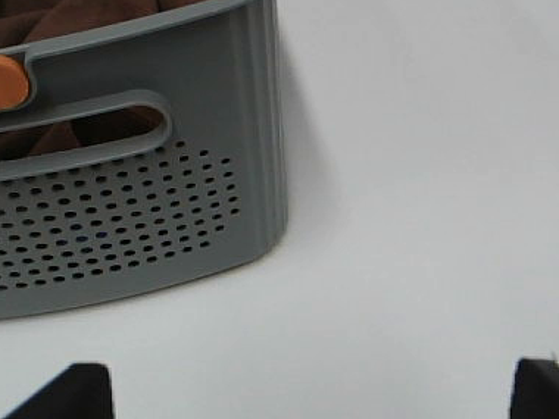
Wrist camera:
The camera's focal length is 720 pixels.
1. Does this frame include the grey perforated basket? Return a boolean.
True
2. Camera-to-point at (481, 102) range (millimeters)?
Around 549 mm.
